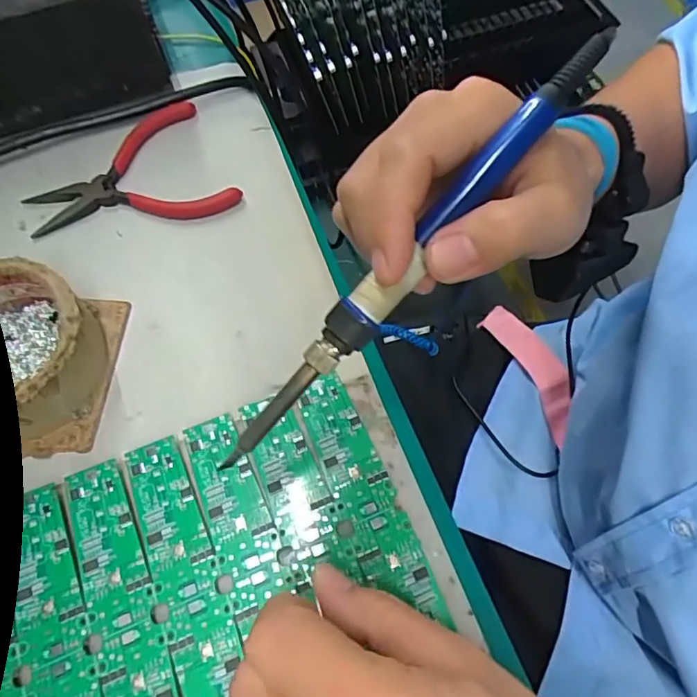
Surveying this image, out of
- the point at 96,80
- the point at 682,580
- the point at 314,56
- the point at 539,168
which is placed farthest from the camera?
the point at 314,56

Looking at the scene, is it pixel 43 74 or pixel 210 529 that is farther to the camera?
pixel 43 74

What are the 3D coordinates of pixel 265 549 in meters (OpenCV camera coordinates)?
(-0.038, 0.092, 0.241)

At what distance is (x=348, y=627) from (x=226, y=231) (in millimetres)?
229

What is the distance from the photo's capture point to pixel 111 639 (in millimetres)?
226

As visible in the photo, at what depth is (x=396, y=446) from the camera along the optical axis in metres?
0.269

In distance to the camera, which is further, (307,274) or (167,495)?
(307,274)

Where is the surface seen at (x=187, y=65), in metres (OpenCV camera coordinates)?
(-0.120, -0.211, 0.394)

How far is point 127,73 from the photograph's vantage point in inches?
13.41

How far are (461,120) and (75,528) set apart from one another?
0.787 ft

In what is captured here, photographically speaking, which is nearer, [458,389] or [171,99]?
[171,99]

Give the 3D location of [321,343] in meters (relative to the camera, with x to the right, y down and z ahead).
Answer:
(-0.010, -0.002, 0.203)

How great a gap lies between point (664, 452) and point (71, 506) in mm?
310

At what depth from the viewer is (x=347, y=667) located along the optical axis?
15.0 cm

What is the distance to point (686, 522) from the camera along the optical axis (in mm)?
286

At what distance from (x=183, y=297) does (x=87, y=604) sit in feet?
0.523

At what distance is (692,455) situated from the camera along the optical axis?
0.285 m

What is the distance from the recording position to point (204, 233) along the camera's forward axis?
12.71 inches

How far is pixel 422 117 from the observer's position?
18.4 centimetres

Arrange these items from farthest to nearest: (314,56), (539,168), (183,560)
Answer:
(314,56)
(183,560)
(539,168)

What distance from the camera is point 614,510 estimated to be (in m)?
0.323

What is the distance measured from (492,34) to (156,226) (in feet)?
1.801
